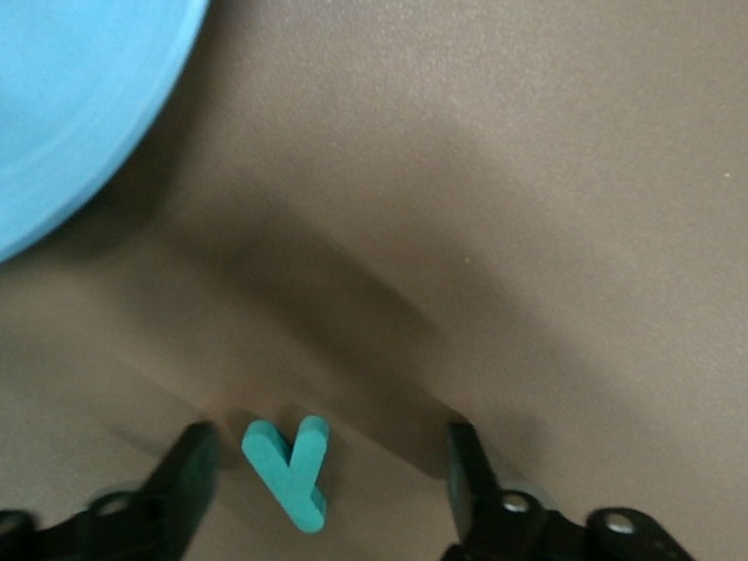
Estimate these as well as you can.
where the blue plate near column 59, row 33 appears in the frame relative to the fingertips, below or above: above
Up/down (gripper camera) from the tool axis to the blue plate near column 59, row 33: up
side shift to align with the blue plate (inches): left: 2.3
